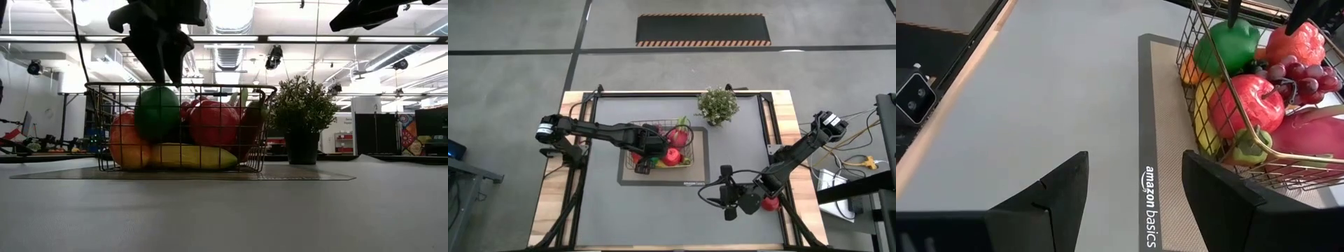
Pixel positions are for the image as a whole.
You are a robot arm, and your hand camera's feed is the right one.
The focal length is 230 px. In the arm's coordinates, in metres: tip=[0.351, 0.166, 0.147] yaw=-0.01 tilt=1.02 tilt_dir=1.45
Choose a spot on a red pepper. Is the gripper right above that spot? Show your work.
Red pepper: pixel (1295, 42)
Spot straight below the gripper: (1101, 233)
Error right in the picture ≈ 0.245 m
Error up in the picture ≈ 0.229 m
Picture right, in the arm's axes = (cos(yaw), sin(yaw)) = (cos(-0.01), sin(-0.01)) = (1.000, -0.010)
Picture up, in the arm's axes = (-sin(yaw), cos(yaw)) = (0.010, 1.000)
Move = error right * picture right + error up * picture up = 0.245 * (1.000, -0.010) + 0.229 * (0.010, 1.000) = (0.247, 0.227) m
New position = tip + move = (0.351, 0.166) + (0.247, 0.227) = (0.598, 0.393) m
Length of the move = sqrt(0.247^2 + 0.227^2) = 0.335 m
Lined up (within 0.02 m)? 0.335 >= 0.02, so no
